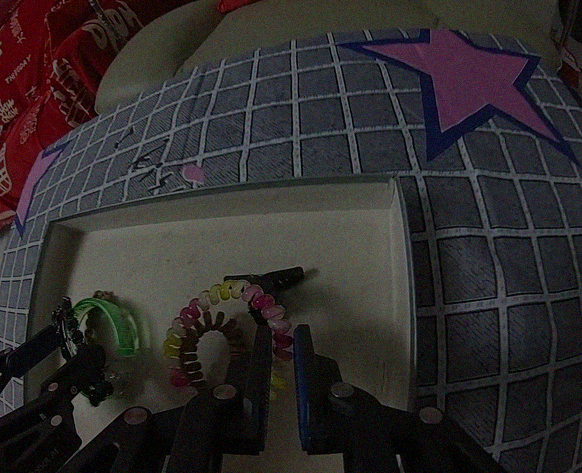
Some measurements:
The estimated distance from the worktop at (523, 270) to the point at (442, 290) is 5.9 centimeters.
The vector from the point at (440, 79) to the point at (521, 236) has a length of 15.1 centimeters.
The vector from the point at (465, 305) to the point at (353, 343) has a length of 6.7 centimeters.
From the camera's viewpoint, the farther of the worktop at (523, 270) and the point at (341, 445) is the worktop at (523, 270).
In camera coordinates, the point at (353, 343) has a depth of 14.3 centimeters.
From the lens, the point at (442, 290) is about 14.3 centimeters away.
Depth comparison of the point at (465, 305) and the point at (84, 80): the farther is the point at (84, 80).
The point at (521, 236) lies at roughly 14.1 centimeters from the camera.
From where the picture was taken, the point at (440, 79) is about 20.2 centimeters away.
